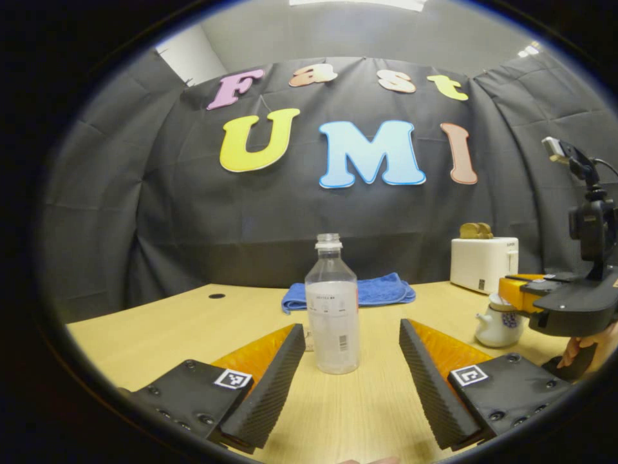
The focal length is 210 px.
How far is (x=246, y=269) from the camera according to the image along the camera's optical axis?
729 mm

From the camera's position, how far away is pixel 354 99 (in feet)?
2.27

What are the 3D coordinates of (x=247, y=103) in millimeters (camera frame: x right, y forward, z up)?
(-337, 790, 701)

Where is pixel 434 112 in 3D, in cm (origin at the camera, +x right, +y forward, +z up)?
(52.0, 63.7, 61.7)

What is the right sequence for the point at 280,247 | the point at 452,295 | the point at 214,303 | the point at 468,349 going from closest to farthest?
the point at 468,349
the point at 452,295
the point at 214,303
the point at 280,247

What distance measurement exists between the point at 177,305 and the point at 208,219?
0.39m

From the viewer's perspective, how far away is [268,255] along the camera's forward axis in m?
0.71

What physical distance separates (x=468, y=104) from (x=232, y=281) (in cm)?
146.7

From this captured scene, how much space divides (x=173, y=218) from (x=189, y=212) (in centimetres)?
10.6

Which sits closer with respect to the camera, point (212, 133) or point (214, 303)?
point (214, 303)

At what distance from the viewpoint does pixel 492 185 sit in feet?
1.92

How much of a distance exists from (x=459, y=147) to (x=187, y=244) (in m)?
1.23

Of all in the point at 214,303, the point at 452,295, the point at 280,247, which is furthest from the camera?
the point at 280,247

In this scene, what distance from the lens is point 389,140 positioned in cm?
65.2

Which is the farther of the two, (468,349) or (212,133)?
(212,133)

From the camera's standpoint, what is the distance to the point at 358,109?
0.69 m

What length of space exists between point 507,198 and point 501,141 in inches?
13.71

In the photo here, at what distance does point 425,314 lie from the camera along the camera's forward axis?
14.53 inches

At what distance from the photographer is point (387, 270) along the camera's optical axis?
638 mm

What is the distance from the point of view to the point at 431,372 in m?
0.06

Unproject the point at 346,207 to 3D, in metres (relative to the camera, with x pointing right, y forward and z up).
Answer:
(0.121, 0.664, 0.091)

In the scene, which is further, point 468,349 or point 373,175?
point 373,175

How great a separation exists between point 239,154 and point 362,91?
2.012 ft
